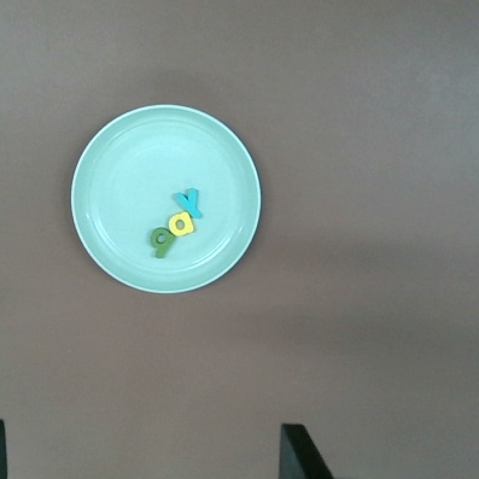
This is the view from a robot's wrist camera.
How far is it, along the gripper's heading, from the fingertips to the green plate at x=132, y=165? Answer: I'd say 0.354 m.
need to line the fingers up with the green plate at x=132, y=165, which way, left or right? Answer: Left for the green plate at x=132, y=165.
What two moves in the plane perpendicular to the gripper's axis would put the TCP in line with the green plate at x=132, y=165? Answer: It's 0.035 m left and 0.125 m up.
